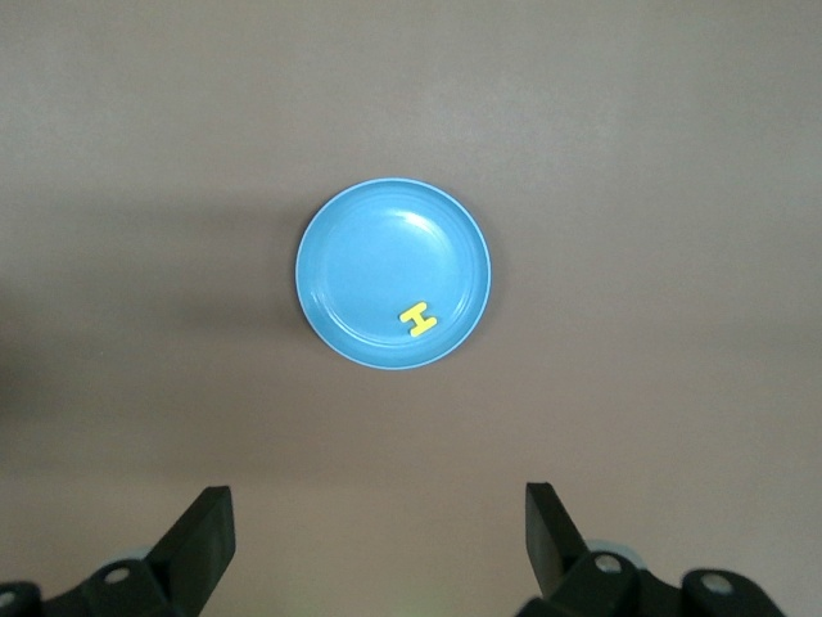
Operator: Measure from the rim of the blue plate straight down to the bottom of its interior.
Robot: 1.7 cm
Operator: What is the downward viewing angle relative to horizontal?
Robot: 75°
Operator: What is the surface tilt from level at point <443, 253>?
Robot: 3°
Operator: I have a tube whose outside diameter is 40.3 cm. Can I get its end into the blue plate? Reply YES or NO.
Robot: NO
